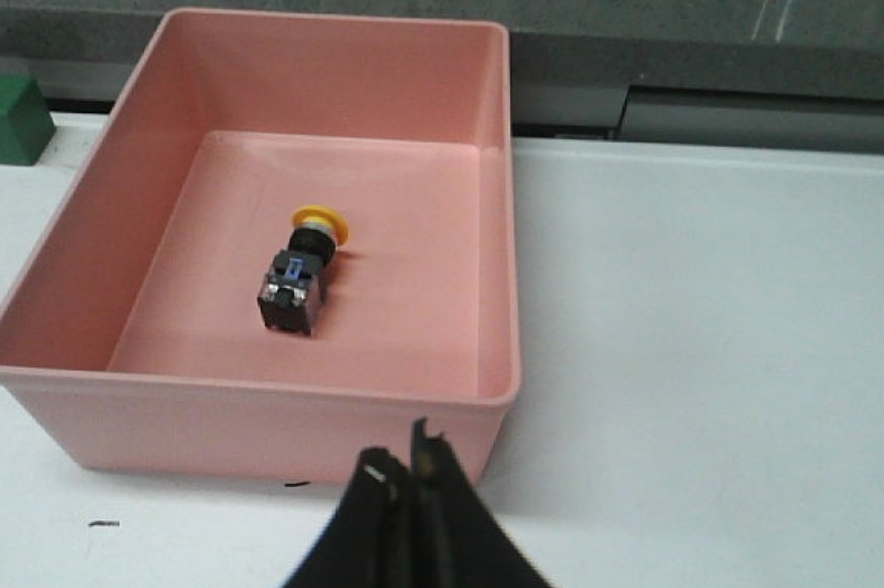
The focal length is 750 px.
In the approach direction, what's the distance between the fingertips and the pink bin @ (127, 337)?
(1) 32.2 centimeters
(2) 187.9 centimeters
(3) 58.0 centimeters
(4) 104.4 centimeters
(1) 32.2 centimeters
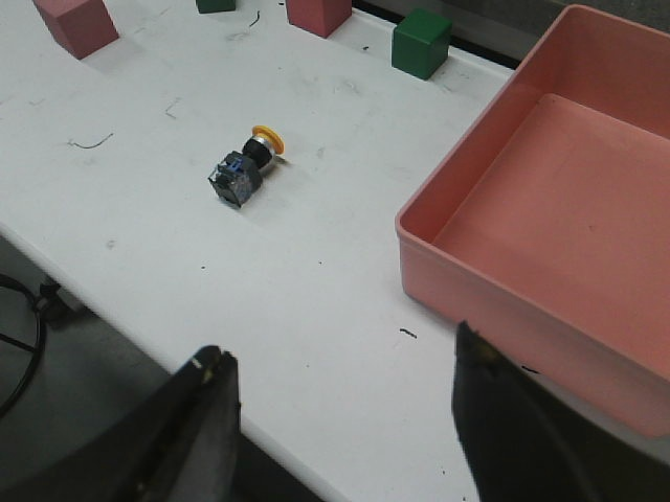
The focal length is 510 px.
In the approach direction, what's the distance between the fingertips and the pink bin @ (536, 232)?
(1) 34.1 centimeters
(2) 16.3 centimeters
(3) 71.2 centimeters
(1) 34.1 centimeters
